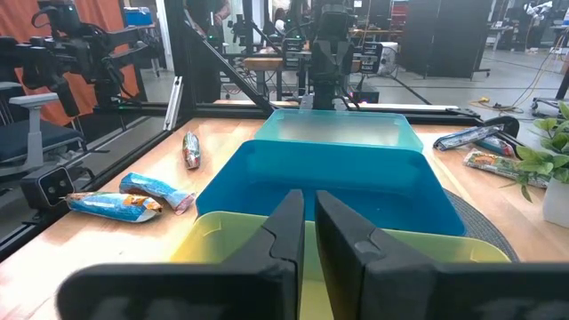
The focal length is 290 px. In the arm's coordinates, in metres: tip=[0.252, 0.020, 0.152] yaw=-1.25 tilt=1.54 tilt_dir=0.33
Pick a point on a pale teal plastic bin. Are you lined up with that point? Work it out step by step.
Pale teal plastic bin: pixel (376, 129)
Where the gripper would land if lowered straight down: below the picture
Error right in the picture: about 0.145 m
Error up in the picture: about 0.379 m
Picture right, in the arm's axes = (cos(yaw), sin(yaw)) = (cos(-1.25), sin(-1.25)) = (0.315, -0.949)
Picture up, in the arm's axes = (-sin(yaw), cos(yaw)) = (0.949, 0.315)
Move = error right * picture right + error up * picture up = 0.145 * (0.315, -0.949) + 0.379 * (0.949, 0.315) = (0.405, -0.018) m
Target = tip + move = (0.252, 0.020) + (0.405, -0.018) = (0.657, 0.002) m
Distance to move = sqrt(0.405^2 + (-0.018)^2) = 0.405 m
Lined up (within 0.02 m)? 0.405 >= 0.02, so no
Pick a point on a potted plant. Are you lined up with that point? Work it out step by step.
Potted plant: pixel (540, 164)
Where the gripper would land if lowered straight down: below the picture
Error right in the picture: about 0.284 m
Error up in the picture: about 0.208 m
Picture right, in the arm's axes = (cos(yaw), sin(yaw)) = (cos(-1.25), sin(-1.25)) = (0.315, -0.949)
Picture up, in the arm's axes = (-sin(yaw), cos(yaw)) = (0.949, 0.315)
Move = error right * picture right + error up * picture up = 0.284 * (0.315, -0.949) + 0.208 * (0.949, 0.315) = (0.287, -0.204) m
Target = tip + move = (0.252, 0.020) + (0.287, -0.204) = (0.539, -0.184) m
Distance to move = sqrt(0.287^2 + (-0.204)^2) = 0.352 m
Lined up (within 0.02 m)? 0.352 >= 0.02, so no
